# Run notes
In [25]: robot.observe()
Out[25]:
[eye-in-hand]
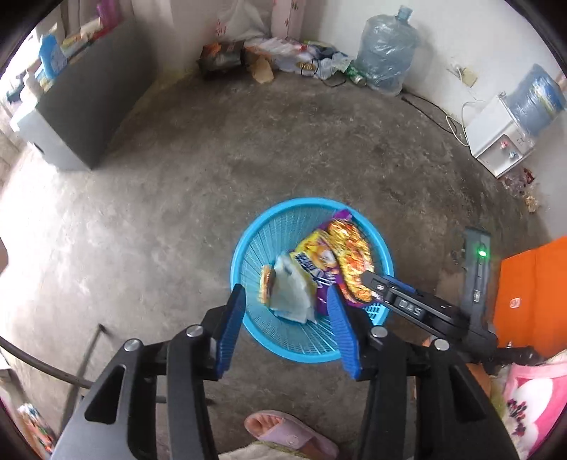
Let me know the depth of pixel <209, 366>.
approx. 6.9 cm
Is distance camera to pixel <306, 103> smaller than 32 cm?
no
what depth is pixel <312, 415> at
approx. 41.9 cm
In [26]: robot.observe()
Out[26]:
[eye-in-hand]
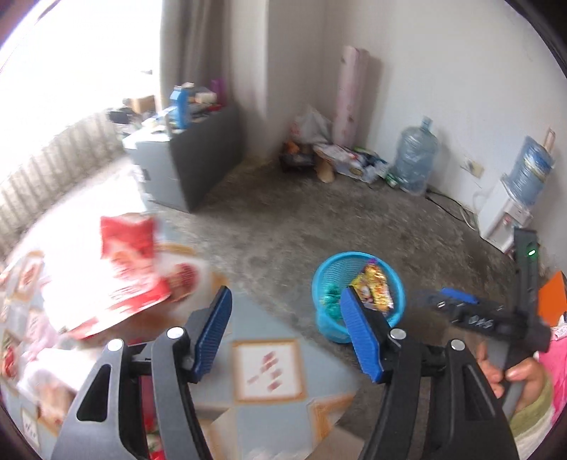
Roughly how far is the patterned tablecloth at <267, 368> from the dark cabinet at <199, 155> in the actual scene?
approx. 98.6 cm
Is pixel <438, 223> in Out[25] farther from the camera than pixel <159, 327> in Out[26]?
yes
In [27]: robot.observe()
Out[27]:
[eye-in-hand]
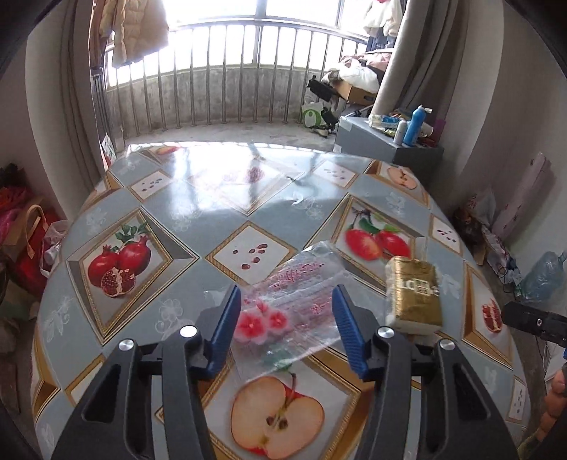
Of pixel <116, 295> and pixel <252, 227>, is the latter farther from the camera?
yes
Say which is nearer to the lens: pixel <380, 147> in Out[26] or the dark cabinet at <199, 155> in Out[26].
the dark cabinet at <199, 155> in Out[26]
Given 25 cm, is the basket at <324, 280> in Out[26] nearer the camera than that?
no
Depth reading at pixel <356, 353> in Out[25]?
approx. 7.4 cm
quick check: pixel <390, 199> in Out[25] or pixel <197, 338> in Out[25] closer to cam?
pixel <197, 338> in Out[25]
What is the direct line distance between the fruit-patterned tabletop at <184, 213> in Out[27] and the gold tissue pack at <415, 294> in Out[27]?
approx. 26.6 cm
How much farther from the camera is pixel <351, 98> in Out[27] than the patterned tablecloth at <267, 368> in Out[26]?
100.5 cm
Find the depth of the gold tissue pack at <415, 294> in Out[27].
approx. 16.5 cm
